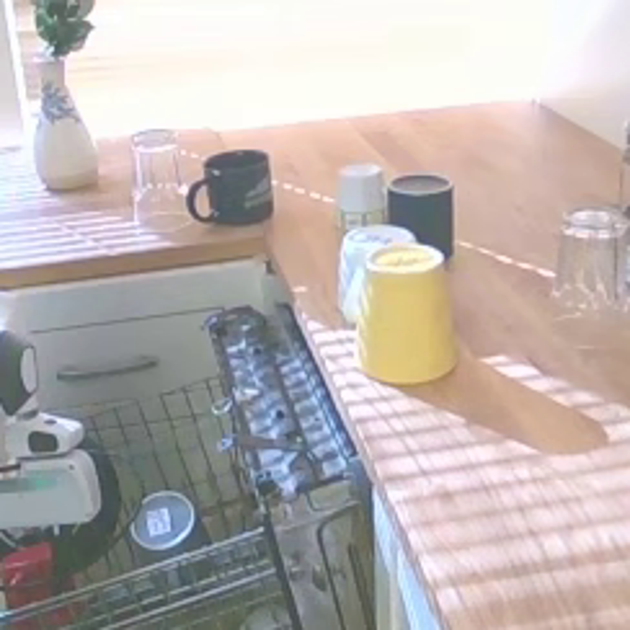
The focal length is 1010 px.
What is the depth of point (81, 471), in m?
1.07
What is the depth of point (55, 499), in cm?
108.0
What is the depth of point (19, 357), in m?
0.99
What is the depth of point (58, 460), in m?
1.07
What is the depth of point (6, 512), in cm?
108.5
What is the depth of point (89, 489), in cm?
108.4
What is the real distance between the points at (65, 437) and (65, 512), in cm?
8.2
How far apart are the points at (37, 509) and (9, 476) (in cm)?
4.7
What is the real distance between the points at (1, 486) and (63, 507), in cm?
7.2
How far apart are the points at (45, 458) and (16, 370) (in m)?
0.13
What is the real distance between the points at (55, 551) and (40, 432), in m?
0.14
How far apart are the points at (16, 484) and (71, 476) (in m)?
0.06
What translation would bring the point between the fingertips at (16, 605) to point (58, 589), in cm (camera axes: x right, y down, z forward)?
4.8, -2.1, -1.3
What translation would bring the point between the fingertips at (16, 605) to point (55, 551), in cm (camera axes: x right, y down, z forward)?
4.7, -6.4, -1.9
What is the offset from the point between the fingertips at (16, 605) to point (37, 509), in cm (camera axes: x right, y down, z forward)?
3.0, -11.1, -2.7
